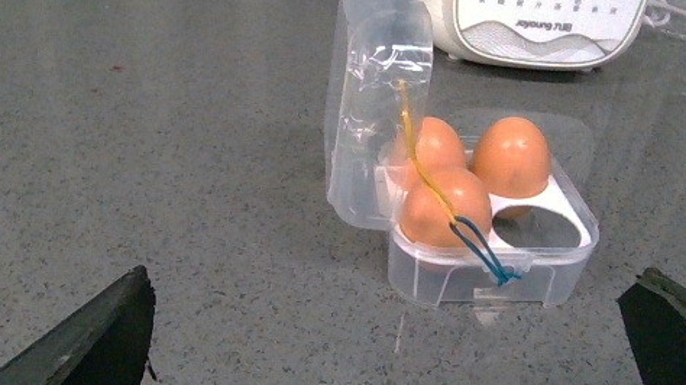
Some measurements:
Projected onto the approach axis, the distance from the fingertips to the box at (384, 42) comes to 13.3 cm.
